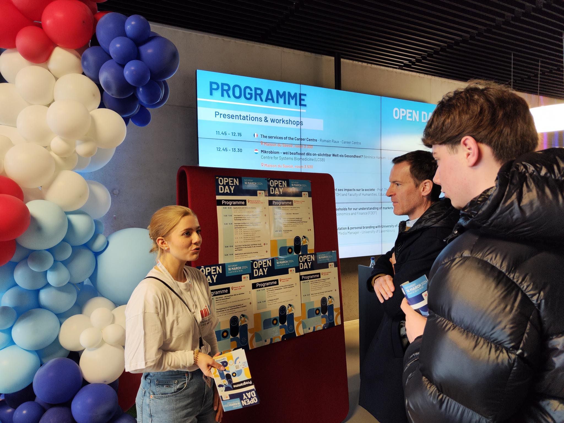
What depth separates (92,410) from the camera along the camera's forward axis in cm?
202

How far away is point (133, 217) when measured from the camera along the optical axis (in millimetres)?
3768

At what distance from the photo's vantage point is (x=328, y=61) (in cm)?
489

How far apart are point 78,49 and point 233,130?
75.2 inches

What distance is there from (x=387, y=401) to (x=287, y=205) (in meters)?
1.44

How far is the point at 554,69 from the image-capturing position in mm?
5746

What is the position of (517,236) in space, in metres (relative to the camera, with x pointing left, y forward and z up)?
(-0.46, 0.78, -0.05)

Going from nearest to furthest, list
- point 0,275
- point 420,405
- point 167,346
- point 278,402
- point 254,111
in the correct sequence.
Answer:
point 420,405
point 167,346
point 0,275
point 278,402
point 254,111

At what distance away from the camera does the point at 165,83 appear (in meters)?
2.53

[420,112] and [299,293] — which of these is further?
[420,112]

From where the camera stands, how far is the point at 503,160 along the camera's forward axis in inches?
36.8

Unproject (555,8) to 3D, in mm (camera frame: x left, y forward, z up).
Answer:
(-2803, 4043, 2073)

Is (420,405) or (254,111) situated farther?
(254,111)

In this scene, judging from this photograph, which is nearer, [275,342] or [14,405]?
[14,405]

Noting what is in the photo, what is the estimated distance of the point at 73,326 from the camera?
2127 mm

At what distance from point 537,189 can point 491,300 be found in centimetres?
23

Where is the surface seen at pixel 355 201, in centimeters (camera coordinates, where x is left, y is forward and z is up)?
(-90, 482, 13)

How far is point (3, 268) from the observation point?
2.01 meters

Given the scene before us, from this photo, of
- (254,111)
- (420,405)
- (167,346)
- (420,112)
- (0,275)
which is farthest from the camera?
(420,112)

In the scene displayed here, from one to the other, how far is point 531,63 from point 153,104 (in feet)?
17.8

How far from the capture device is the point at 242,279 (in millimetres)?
2543

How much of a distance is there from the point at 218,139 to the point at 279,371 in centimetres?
230

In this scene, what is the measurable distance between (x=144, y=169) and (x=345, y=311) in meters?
3.00
